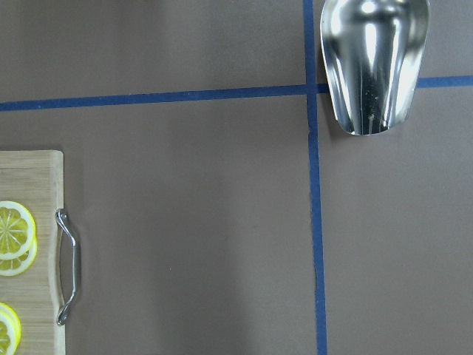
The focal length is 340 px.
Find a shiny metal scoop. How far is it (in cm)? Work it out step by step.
Location: (372, 63)
Edges: (324, 67), (420, 67)
Size in the image = 420 - 324 = 96 px
Physical size ~ 8.7 cm
Depth = focal length * physical size / size in the image = 340 * 8.7 / 96 = 30.8 cm
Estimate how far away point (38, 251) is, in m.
0.345
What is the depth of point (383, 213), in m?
0.342
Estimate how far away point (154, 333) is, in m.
0.354
